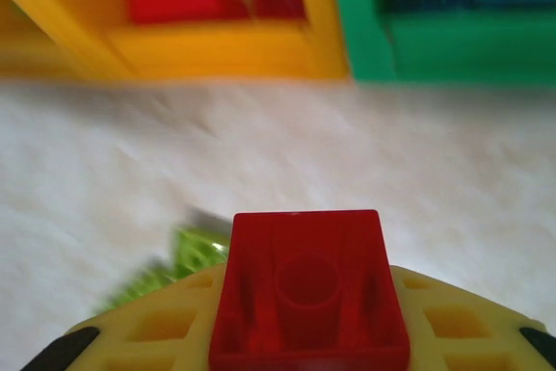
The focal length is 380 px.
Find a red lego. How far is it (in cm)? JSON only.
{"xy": [292, 279], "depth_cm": 6.9}
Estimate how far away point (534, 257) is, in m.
0.165
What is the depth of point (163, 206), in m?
0.227
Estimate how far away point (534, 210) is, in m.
0.162
